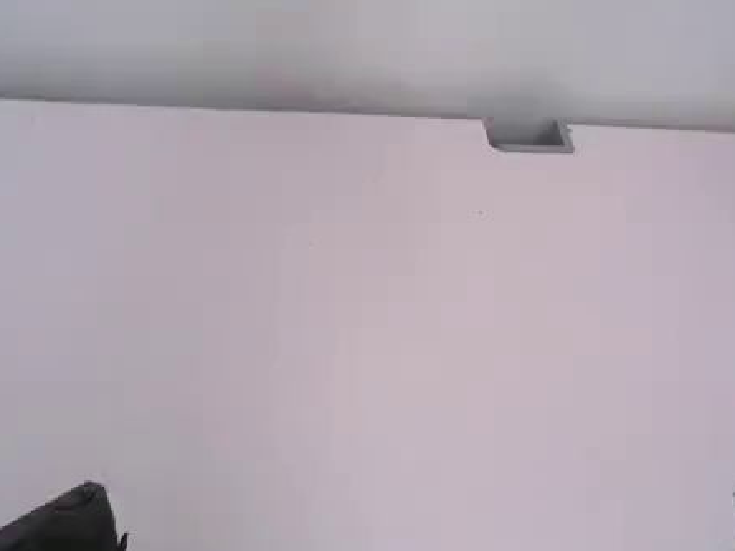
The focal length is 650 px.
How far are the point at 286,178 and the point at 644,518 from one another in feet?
0.941

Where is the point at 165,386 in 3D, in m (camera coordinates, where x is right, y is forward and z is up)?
(-0.099, 0.330, -0.055)

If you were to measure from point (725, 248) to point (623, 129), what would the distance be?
12.4 cm

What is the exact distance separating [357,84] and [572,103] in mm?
171

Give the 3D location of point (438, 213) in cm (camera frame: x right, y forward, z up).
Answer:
(4.7, 41.7, 4.0)

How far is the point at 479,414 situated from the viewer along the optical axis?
34.2 cm

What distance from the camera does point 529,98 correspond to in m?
0.489

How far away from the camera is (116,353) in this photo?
13.25 inches

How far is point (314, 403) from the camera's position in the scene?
1.095ft

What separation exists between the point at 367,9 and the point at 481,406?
0.857 feet

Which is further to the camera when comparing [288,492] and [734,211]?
[734,211]

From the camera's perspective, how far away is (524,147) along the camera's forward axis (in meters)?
0.463

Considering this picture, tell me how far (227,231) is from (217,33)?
136 millimetres

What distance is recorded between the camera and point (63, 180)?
39.3 centimetres

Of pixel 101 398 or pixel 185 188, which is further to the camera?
pixel 185 188

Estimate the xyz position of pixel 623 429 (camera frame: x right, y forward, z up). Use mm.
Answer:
(143, 347, -86)

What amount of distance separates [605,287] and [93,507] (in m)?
0.363

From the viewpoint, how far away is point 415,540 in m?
0.302

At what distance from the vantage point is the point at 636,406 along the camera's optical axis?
356mm

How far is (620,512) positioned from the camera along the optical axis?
32.0cm

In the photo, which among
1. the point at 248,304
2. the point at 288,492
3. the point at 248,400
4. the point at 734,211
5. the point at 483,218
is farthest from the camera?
the point at 734,211

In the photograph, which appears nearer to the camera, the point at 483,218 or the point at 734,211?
the point at 483,218

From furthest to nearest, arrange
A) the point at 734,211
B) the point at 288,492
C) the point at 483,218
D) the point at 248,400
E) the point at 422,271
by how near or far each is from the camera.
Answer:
the point at 734,211 > the point at 483,218 > the point at 422,271 > the point at 248,400 > the point at 288,492
